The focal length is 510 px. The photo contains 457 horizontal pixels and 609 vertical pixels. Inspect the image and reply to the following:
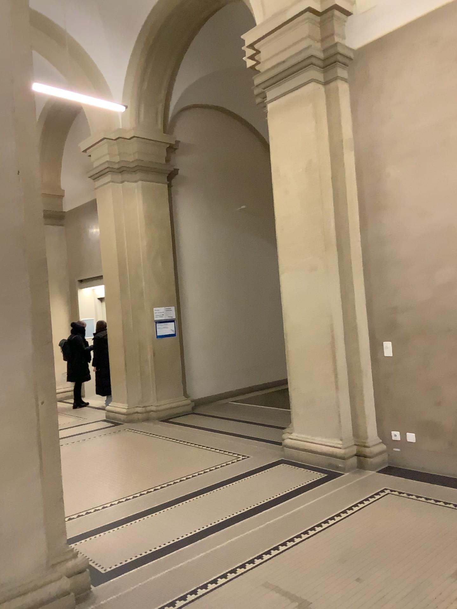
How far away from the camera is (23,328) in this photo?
9.53ft

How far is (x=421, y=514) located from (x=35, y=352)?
3.02m

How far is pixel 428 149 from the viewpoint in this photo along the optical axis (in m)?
4.67

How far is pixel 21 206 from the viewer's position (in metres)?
2.93

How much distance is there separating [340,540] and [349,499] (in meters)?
0.72

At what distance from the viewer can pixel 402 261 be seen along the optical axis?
487 centimetres

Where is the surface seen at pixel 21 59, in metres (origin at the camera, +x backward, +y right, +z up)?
(-3.10, -1.26, 1.46)

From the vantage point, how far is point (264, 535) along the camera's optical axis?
3.64 m

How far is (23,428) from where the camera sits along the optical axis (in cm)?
287

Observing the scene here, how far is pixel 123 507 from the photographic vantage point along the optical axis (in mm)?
4375

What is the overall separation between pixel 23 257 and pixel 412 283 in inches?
137

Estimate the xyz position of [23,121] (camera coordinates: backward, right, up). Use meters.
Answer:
(-3.07, -1.24, 1.07)

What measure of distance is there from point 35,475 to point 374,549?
2196 millimetres

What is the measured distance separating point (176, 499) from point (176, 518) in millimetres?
412

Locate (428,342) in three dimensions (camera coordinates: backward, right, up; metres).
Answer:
(-4.70, 1.87, -0.42)

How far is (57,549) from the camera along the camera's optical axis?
300cm

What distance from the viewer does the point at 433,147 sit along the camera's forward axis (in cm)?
463
